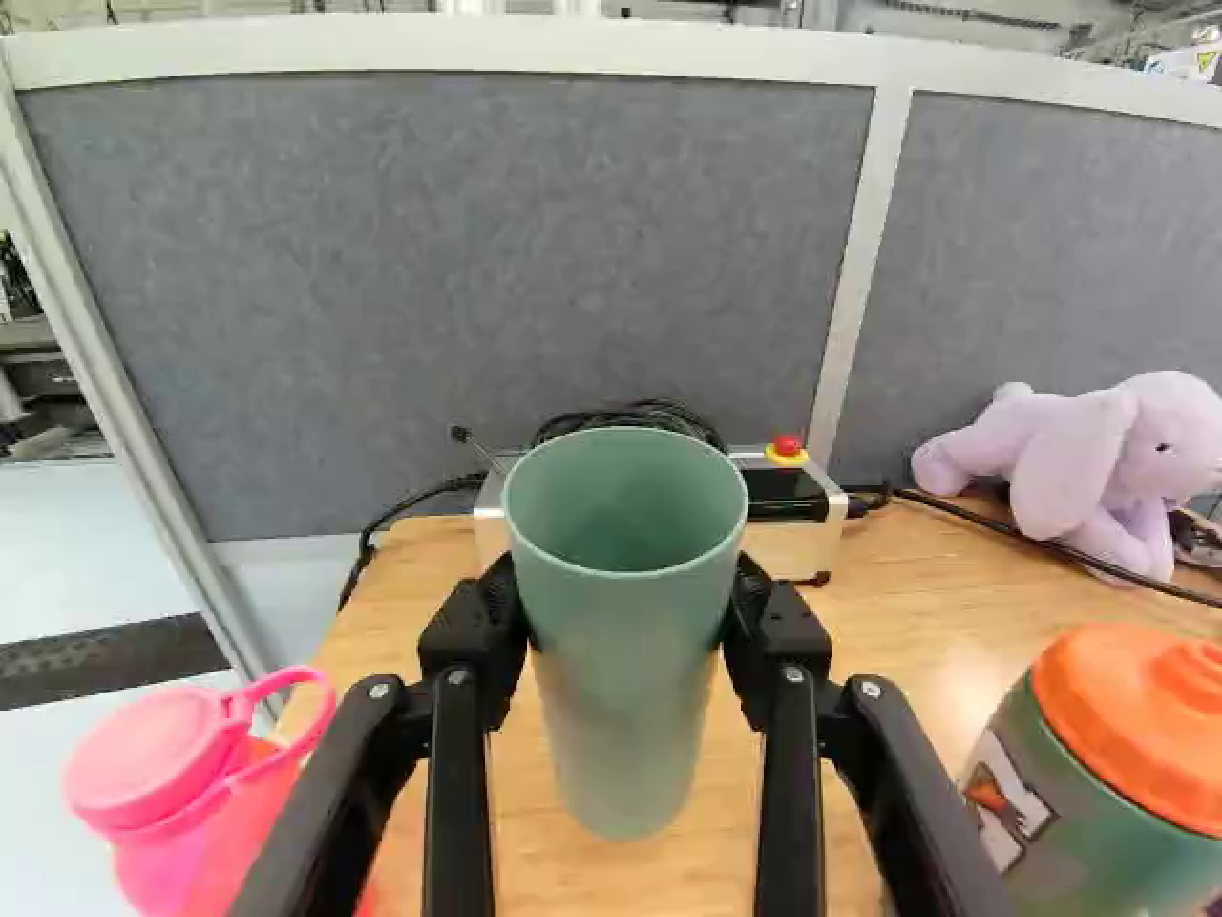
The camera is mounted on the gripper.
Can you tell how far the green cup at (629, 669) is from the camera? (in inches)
Around 5.2 in
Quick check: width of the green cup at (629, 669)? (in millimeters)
Around 61 mm
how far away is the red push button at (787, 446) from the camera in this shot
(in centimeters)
Around 48.5 cm
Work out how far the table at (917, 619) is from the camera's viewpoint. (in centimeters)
Around 42.0 cm
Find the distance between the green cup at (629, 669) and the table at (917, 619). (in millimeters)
Around 400 mm
